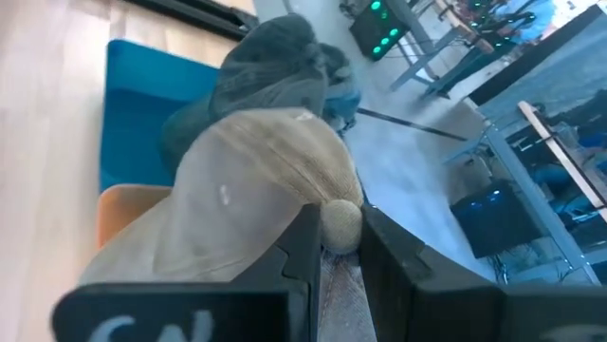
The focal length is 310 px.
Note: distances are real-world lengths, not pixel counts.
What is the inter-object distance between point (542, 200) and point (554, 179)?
0.962 ft

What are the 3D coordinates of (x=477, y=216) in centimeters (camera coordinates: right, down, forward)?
(142.3, 36.7, 248.1)

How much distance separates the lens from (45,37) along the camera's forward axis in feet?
1.17

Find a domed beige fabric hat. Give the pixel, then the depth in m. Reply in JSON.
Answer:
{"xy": [248, 194], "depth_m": 0.127}

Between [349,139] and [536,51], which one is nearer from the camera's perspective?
[349,139]

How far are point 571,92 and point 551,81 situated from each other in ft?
0.76

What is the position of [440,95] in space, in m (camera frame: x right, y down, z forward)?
(1.764, -0.961, 3.905)

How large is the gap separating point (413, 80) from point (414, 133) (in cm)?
86.4

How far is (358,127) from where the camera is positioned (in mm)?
2403

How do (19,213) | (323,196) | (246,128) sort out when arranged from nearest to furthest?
(323,196) → (246,128) → (19,213)

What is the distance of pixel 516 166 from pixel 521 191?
0.705ft

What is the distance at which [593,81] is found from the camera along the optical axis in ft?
10.03

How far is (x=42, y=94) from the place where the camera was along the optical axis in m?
0.32

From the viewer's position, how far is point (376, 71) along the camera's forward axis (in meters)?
3.14

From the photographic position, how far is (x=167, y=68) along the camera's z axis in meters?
0.38

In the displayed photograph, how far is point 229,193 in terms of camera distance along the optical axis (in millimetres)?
133

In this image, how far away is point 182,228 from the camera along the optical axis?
143 millimetres
